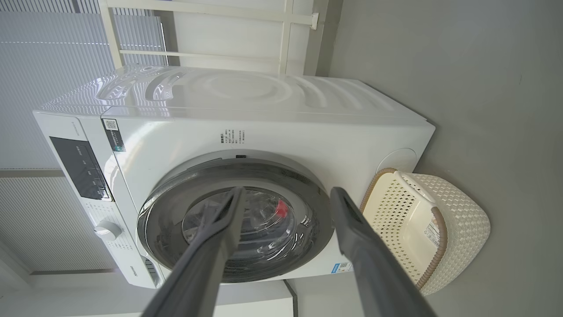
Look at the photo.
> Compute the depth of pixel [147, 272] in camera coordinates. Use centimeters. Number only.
62.5
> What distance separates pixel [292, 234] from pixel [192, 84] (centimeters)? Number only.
49.6
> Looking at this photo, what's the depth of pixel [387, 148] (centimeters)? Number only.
49.2
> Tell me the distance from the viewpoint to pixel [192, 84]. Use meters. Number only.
0.547
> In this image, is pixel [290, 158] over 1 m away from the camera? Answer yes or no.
no
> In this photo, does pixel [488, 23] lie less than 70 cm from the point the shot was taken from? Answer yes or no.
yes
